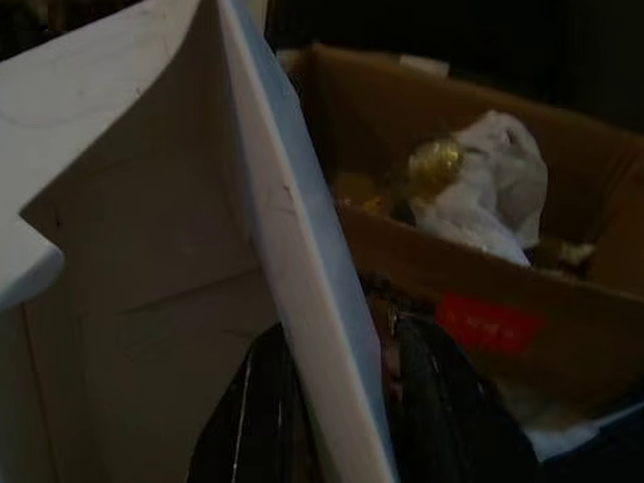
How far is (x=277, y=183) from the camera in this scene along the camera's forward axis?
0.250 feet

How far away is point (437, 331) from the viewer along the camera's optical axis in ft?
0.310

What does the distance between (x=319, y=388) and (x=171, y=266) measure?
6.6 cm

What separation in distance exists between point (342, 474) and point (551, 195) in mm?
709

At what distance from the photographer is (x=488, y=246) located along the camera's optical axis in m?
0.540

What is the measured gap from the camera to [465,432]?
0.069 meters

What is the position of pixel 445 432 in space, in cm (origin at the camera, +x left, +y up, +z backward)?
(-1.6, -2.5, -7.0)

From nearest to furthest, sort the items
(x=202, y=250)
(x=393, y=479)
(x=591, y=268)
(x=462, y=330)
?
(x=393, y=479) → (x=202, y=250) → (x=462, y=330) → (x=591, y=268)

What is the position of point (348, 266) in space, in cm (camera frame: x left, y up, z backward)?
(-0.4, -0.4, -8.7)

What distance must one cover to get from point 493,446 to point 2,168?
0.263 ft

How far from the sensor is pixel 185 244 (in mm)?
128

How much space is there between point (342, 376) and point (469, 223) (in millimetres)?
508

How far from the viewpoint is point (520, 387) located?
1.715 ft

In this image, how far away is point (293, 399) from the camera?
0.259 feet

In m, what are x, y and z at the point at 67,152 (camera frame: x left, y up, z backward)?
(0.038, 0.013, -0.080)

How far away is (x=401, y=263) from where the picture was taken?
462mm

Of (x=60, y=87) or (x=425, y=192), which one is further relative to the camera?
(x=425, y=192)

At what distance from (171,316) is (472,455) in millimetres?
90

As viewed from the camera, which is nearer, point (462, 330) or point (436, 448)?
point (436, 448)

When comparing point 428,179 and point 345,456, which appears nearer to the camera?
point 345,456

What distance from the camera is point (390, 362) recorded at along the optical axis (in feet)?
0.331

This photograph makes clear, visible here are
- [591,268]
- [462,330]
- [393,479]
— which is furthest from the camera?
[591,268]
